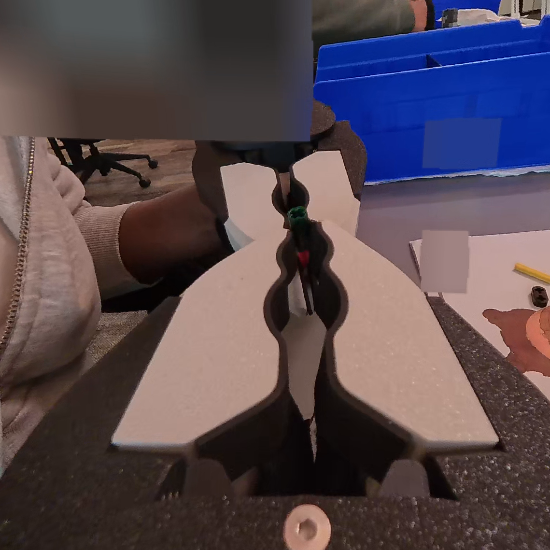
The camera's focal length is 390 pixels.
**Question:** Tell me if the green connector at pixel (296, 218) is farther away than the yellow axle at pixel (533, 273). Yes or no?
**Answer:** no

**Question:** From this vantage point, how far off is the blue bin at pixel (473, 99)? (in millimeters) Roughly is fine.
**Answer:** 315 millimetres

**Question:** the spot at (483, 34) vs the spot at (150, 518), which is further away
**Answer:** the spot at (483, 34)

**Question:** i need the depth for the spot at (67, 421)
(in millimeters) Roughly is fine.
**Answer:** 71 millimetres

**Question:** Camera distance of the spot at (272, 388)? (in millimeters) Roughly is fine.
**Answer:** 73 millimetres

